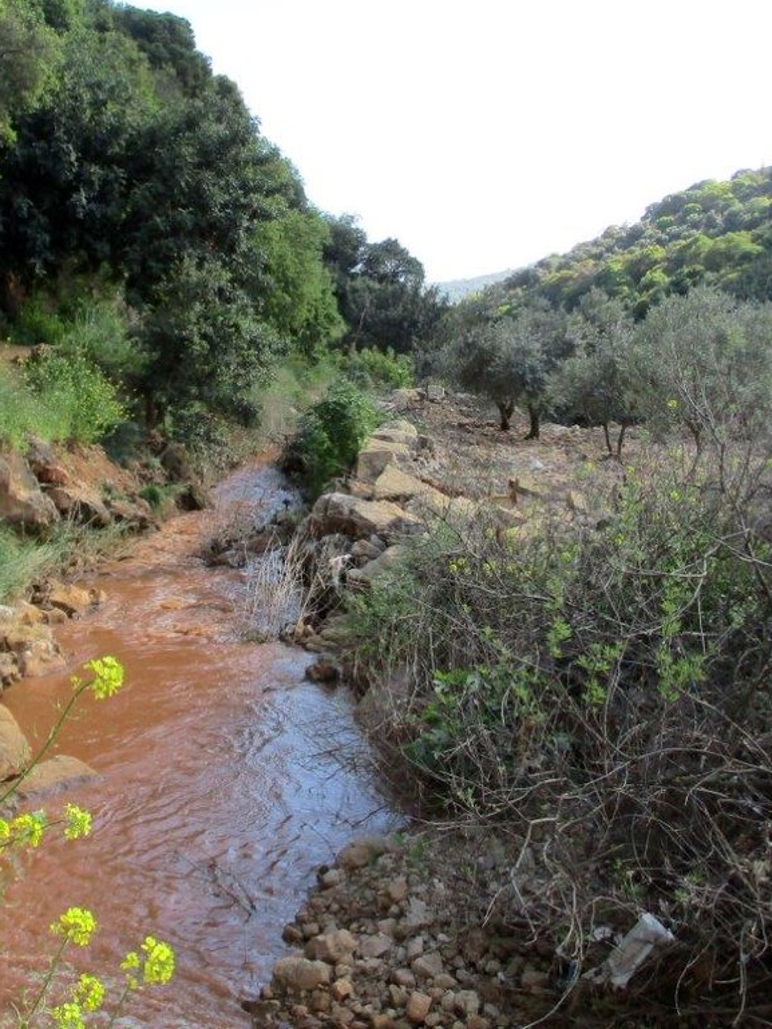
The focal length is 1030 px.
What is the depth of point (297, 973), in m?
4.121
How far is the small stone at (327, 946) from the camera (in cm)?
424.6
